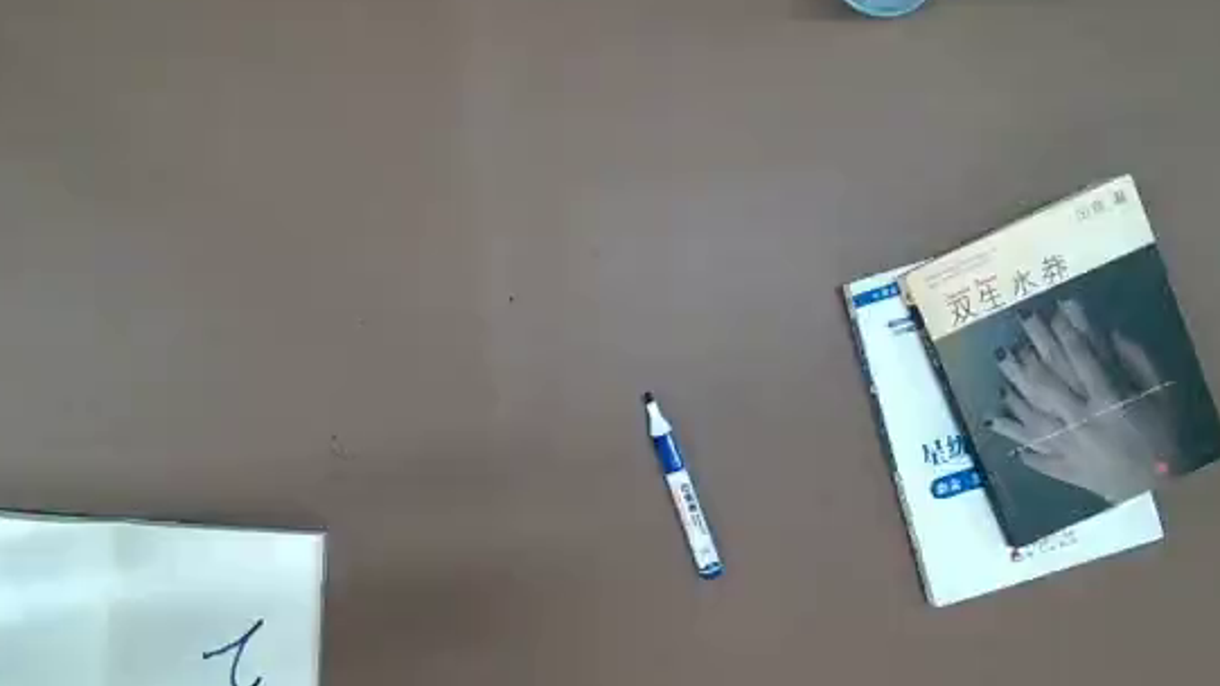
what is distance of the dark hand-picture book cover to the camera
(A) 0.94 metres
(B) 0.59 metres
(B) 0.59 metres
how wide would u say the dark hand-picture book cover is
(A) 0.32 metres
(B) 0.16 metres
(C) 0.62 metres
(B) 0.16 metres
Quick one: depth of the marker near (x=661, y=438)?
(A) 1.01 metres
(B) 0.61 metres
(B) 0.61 metres
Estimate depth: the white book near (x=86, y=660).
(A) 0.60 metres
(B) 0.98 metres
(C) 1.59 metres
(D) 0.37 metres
(A) 0.60 metres
